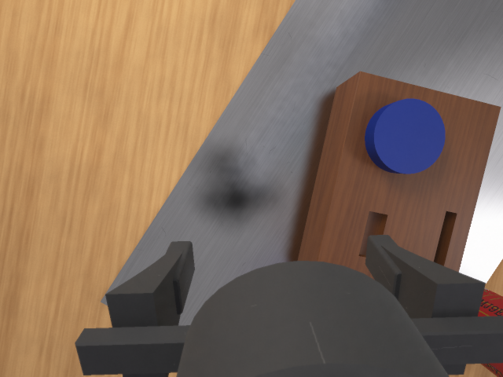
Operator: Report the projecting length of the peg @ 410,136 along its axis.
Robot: 0.014 metres
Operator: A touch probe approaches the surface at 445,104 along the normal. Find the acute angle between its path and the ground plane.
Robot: 90°
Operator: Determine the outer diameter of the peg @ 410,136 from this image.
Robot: 0.049 metres
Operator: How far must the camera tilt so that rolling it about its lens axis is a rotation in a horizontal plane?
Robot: 7°
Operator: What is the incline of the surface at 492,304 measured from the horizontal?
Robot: 90°
